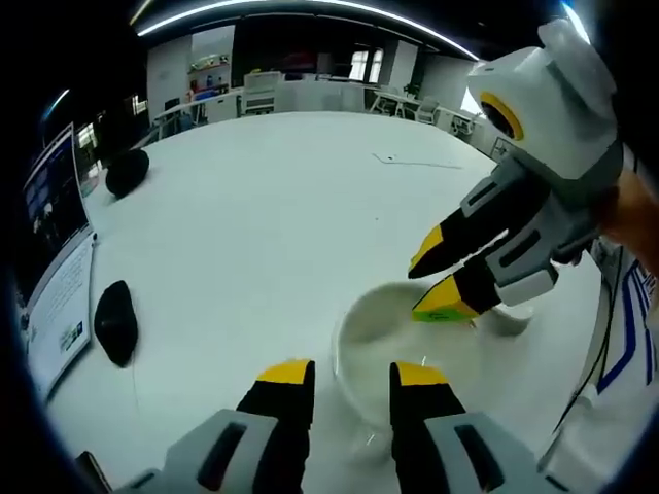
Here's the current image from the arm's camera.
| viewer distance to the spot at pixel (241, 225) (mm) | 252 |
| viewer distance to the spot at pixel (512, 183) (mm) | 96 |
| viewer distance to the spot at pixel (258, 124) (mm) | 591 |
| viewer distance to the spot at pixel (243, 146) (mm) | 435 |
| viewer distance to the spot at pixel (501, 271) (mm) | 85 |
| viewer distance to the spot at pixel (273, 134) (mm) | 505 |
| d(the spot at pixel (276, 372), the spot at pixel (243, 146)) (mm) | 534 |
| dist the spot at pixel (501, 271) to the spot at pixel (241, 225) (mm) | 272 |
